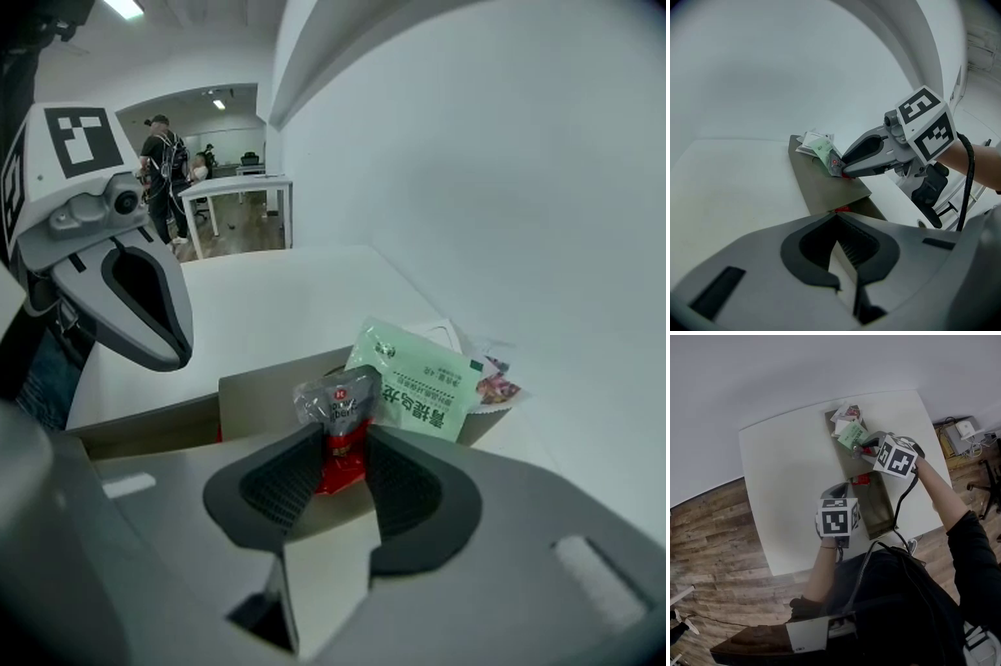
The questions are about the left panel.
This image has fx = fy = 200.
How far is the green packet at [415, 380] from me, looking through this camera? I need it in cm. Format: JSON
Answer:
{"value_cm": 12}
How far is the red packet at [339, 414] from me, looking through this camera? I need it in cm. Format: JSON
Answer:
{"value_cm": 11}
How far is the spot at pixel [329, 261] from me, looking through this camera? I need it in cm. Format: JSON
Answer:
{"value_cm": 41}
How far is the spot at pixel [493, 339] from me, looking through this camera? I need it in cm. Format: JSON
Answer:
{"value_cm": 23}
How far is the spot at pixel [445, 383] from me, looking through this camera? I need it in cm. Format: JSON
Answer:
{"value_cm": 11}
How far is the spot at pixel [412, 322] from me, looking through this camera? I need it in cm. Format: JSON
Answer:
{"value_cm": 30}
